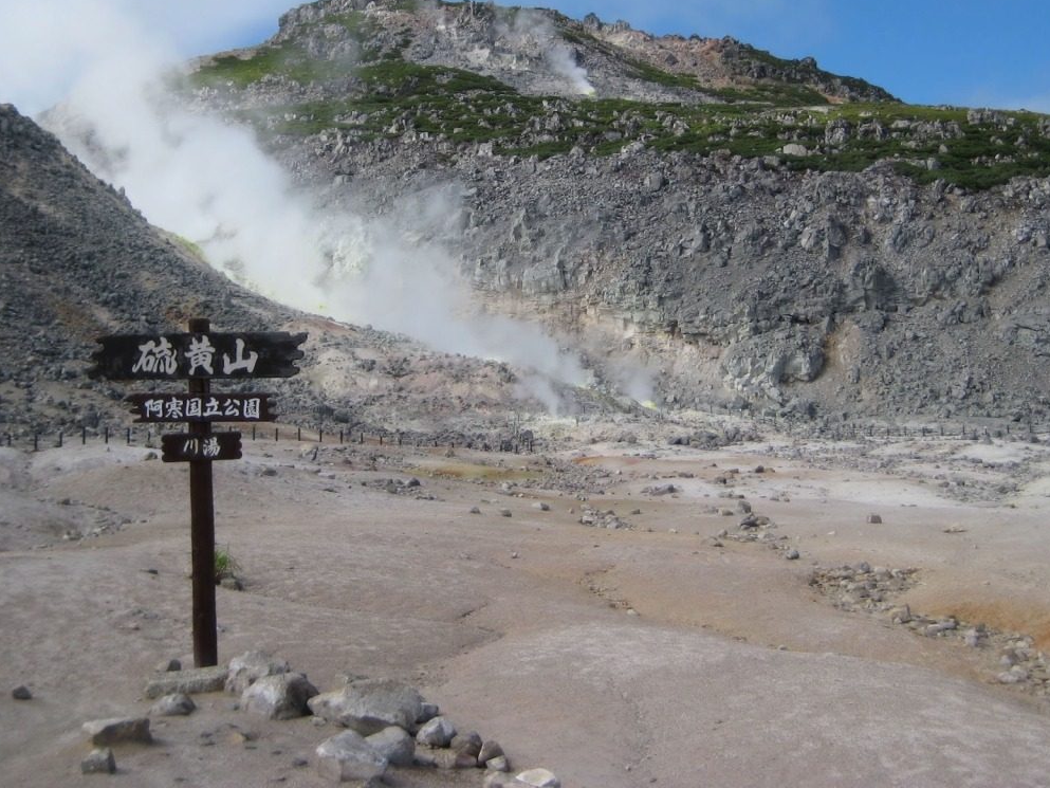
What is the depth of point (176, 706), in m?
8.38
